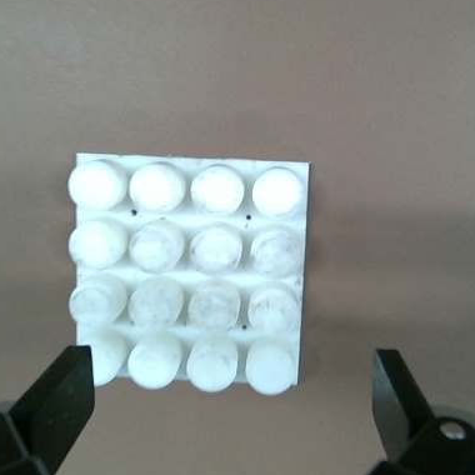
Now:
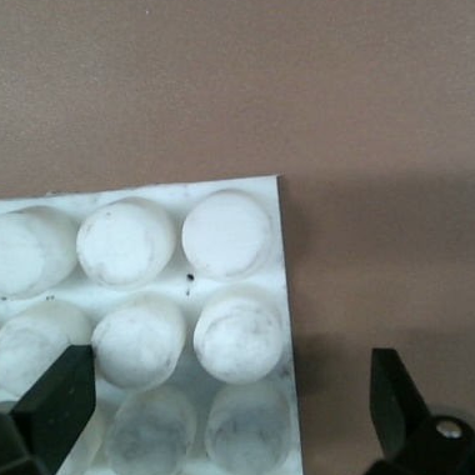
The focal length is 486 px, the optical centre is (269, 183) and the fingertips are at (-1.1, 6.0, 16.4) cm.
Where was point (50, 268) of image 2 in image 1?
[175, 198]
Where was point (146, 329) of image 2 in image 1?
[225, 240]
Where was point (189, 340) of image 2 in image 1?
[245, 253]
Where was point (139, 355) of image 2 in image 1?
[219, 254]
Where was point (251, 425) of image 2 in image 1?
[277, 304]
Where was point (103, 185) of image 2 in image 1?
[203, 154]
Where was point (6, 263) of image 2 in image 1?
[151, 191]
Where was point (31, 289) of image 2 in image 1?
[162, 209]
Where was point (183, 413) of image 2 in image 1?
[236, 295]
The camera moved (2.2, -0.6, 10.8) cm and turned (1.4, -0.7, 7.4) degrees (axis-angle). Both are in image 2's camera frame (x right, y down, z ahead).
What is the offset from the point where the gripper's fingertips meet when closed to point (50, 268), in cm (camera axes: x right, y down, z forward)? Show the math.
Match in image 1: (175, 198)
Lens distortion: small
Corrected for the turn = (175, 198) rotated by (-1.4, 0.7, -7.4) degrees = (184, 221)
Parallax in x = 184 - 50 = 134 px
Pixels from centre = 184 - 269 = -85 px
Depth = (focal length · move right - pixels from centre · move ahead) / parallax = (486 · 2.2 - (-85) · 10.8) / 134 = (1069.2 - (-918)) / 134 = 1987.2 / 134 = 14.8 cm
Right of the camera = (x - centre x) · depth / focal length = (50 - 269) · 14.8 / 486 = -6.7 cm
Down from the camera = (y - centre y) · depth / focal length = (268 - 183) · 14.8 / 486 = 2.6 cm
From the fingertips = (right, down, depth) - fingertips = (-6.7, 2.6, 14.8) - (-1.1, 6.0, 16.4) = (-5.6, -3.4, -1.6) cm
Between the fingers? no
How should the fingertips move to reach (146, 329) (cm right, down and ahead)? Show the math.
Match in image 1: (225, 240)
Lens distortion: small
Corrected for the turn = (225, 240) rotated by (-1.4, 0.7, -7.4) degrees = (239, 257)
Parallax in x = 239 - 146 = 93 px
Pixels from centre = 239 - 269 = -30 px
Depth = (focal length · move right - pixels from centre · move ahead) / parallax = (486 · 2.2 - (-30) · 10.8) / 93 = (1069.2 - (-324)) / 93 = 1393.2 / 93 = 15.0 cm
Right of the camera = (x - centre x) · depth / focal length = (146 - 269) · 15.0 / 486 = -3.8 cm
Down from the camera = (y - centre y) · depth / focal length = (329 - 183) · 15.0 / 486 = 4.5 cm
From the fingertips = (right, down, depth) - fingertips = (-3.8, 4.5, 15.0) - (-1.1, 6.0, 16.4) = (-2.7, -1.5, -1.4) cm
Between the fingers? maybe
